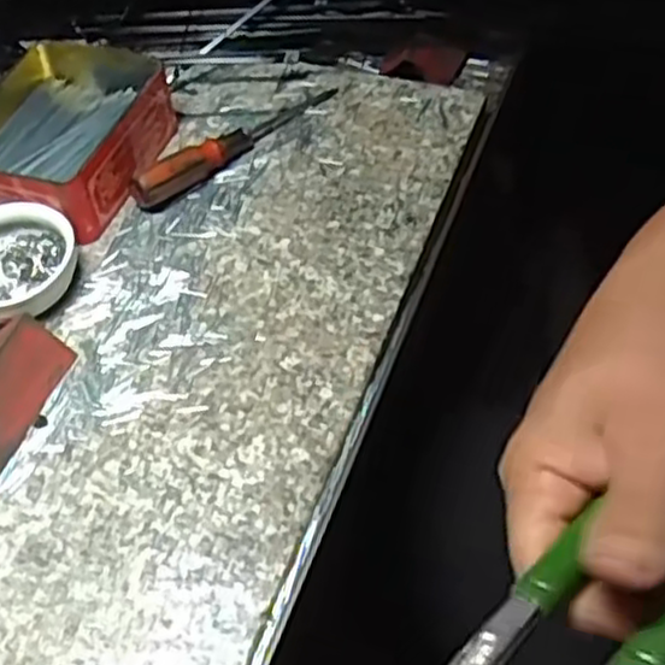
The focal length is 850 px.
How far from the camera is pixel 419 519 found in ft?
1.775

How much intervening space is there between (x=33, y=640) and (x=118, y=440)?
92 millimetres

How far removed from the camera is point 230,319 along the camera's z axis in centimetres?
43.8

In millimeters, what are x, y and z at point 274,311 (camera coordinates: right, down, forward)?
(-31, -11, 440)

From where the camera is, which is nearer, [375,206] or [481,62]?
[375,206]

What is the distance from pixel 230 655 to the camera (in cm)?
33.9

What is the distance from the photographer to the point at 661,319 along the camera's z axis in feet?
0.962

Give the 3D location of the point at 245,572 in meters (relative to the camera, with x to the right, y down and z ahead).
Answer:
(-0.037, 0.097, 0.358)

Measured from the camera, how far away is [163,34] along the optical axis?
0.570m

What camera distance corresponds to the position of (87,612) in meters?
0.348

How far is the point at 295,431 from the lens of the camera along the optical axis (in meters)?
0.397

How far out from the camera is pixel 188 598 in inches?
13.82

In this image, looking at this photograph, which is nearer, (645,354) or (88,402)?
(645,354)

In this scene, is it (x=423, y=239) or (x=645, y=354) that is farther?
(x=423, y=239)

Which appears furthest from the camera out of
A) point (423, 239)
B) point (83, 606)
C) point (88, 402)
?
point (423, 239)

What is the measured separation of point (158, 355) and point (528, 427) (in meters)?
0.204

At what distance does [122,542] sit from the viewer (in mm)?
366

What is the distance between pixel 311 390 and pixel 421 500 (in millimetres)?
182

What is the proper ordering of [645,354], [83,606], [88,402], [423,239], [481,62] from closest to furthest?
[645,354]
[83,606]
[88,402]
[423,239]
[481,62]

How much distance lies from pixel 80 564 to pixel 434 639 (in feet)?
0.683

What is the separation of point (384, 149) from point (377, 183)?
0.030 metres

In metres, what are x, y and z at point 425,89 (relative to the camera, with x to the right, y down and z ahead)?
(0.059, -0.155, 0.543)

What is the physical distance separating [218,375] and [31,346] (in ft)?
0.313
